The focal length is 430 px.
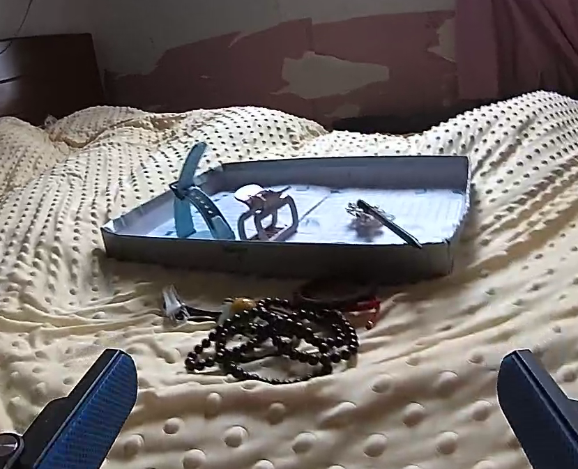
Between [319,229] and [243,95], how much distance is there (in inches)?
49.36

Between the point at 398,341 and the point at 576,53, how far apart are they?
4.107 feet

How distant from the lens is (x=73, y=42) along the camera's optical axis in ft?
4.95

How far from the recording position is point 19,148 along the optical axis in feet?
2.72

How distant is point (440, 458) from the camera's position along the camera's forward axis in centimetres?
15.0

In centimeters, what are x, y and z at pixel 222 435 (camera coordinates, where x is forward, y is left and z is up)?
(17.4, 3.0, -8.9)

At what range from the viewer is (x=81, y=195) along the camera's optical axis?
0.58 meters

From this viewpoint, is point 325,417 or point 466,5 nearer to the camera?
point 325,417

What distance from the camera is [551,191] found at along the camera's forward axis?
0.37 meters

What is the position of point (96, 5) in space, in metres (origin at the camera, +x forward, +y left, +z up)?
(1.597, 0.884, 1.028)

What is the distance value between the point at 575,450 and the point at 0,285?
0.42 metres

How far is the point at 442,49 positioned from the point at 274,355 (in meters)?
1.30

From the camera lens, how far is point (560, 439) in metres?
0.07

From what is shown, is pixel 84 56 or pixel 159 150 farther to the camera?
pixel 84 56

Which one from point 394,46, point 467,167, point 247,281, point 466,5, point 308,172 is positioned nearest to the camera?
point 247,281

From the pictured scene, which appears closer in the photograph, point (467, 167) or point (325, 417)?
point (325, 417)

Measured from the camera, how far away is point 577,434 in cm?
6.3

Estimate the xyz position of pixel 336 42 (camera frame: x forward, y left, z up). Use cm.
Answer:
(134.4, -15.5, 65.2)

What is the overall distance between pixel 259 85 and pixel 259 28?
21.1 centimetres

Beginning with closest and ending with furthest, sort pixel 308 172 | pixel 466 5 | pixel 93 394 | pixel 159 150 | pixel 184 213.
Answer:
pixel 93 394 < pixel 184 213 < pixel 308 172 < pixel 159 150 < pixel 466 5

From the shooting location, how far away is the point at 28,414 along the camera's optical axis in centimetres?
18.9

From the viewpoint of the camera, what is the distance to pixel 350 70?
1363mm

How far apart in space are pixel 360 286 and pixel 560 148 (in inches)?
14.10
